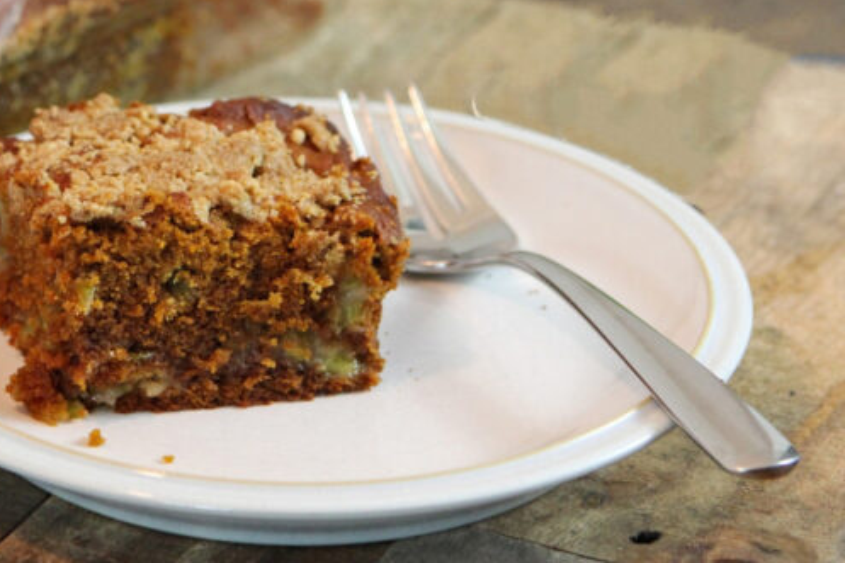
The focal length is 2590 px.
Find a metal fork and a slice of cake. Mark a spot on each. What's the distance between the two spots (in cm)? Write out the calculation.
Metal fork: pixel (497, 245), depth ≈ 52.6 cm
Slice of cake: pixel (182, 255), depth ≈ 48.6 cm
Gap across the image ≈ 6.4 cm
Depth gap = 52.6 - 48.6 = 4.0 cm
Total distance = √(gap across the image² + depth gap²) = √(6.4² + 4.0²) = 7.5 cm
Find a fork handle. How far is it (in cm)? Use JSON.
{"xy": [672, 376], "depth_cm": 46.7}
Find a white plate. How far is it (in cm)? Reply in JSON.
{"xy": [327, 453], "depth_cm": 47.9}
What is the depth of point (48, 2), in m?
0.593
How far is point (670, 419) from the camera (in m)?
0.465
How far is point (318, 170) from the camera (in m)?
0.504
